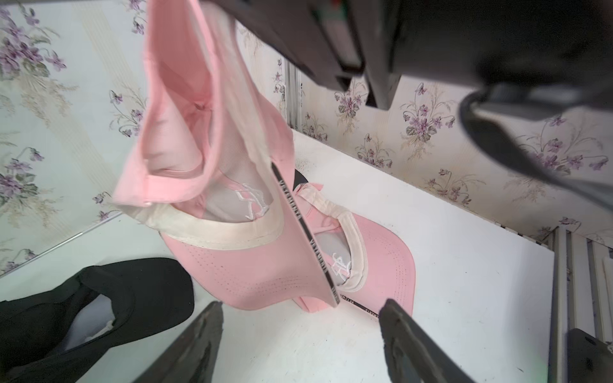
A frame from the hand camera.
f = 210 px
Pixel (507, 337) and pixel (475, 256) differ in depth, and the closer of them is pixel (507, 337).
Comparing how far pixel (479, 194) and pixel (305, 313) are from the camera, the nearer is pixel (305, 313).
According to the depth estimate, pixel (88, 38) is 371 millimeters from the camera.
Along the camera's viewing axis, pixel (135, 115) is 466 millimeters out.
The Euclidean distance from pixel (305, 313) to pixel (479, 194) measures 491 millimeters.
